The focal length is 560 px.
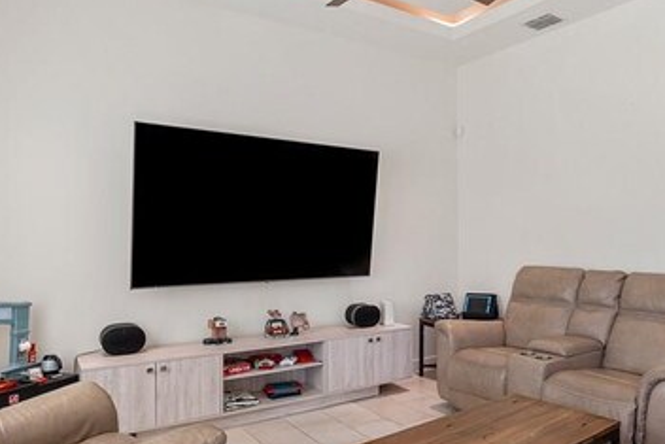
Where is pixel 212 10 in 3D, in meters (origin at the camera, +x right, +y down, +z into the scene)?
(-0.80, -1.46, 4.16)

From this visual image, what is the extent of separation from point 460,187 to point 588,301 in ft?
6.31

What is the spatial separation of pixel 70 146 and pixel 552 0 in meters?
3.26

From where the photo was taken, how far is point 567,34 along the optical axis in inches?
165

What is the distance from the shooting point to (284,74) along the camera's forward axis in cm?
442

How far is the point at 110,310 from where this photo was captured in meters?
3.77

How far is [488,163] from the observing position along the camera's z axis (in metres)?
4.91

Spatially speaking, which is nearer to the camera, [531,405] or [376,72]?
[531,405]

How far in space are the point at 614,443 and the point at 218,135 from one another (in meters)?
3.00

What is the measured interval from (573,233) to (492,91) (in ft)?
5.04

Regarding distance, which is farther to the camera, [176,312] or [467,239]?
[467,239]

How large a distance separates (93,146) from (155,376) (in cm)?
149

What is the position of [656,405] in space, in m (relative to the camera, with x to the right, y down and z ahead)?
(1.57, 0.89, 2.45)

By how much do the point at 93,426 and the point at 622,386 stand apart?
248 cm

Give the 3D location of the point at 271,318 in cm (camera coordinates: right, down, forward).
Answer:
(-43, 72, 416)

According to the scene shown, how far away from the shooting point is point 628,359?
312cm

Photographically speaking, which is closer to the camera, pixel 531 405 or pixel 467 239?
pixel 531 405

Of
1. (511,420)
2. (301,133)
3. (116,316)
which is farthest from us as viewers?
(301,133)

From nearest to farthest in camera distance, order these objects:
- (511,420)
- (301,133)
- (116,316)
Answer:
(511,420)
(116,316)
(301,133)

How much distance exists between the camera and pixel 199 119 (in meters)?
4.10

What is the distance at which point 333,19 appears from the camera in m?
4.29

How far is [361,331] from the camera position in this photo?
13.9 ft

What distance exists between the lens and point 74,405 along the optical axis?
2333 millimetres
